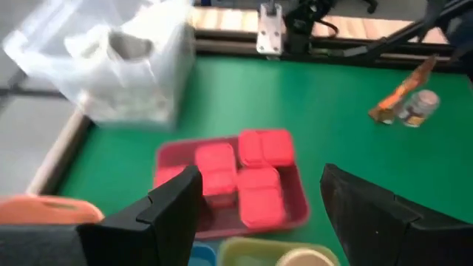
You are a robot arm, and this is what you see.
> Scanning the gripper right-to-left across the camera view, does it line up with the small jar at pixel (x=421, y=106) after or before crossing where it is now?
before
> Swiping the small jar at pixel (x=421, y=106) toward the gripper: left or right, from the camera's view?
left
